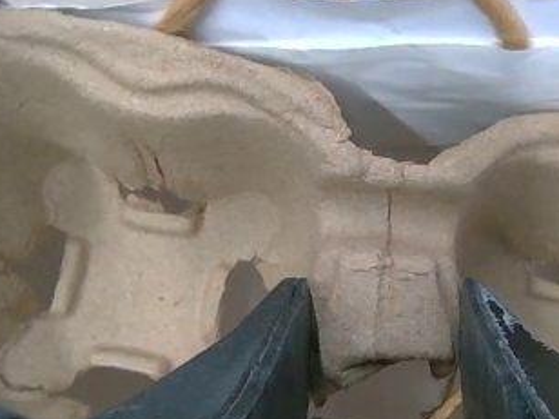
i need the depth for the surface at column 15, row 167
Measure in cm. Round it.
Maybe 17 centimeters.
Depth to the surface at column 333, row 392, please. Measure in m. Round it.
I'd say 0.14 meters.
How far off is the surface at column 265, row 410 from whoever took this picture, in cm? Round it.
The camera is 9 centimeters from the surface at column 265, row 410.
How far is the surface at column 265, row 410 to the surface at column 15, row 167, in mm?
I get 109 millimeters.
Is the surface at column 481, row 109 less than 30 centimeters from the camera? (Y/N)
Y
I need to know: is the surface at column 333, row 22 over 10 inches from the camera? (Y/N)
N
